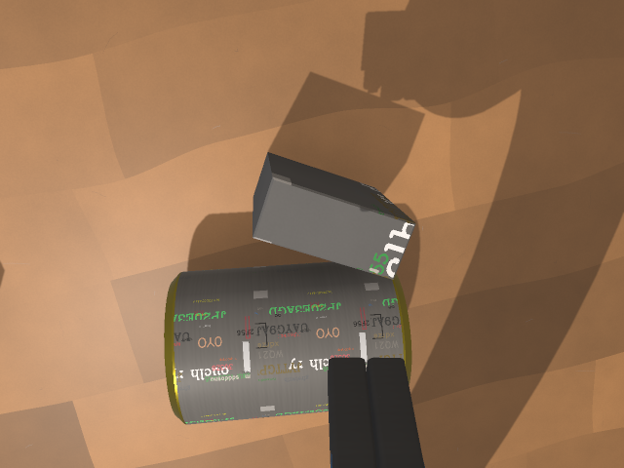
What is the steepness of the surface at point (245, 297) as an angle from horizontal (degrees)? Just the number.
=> 59
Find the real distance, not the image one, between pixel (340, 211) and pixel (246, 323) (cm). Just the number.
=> 6.7
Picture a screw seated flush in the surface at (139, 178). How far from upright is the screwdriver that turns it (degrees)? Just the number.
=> 0
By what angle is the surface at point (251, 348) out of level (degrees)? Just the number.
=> 23
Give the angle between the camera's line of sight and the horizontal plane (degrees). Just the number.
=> 73
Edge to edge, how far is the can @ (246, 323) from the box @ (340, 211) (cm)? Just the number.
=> 0.7
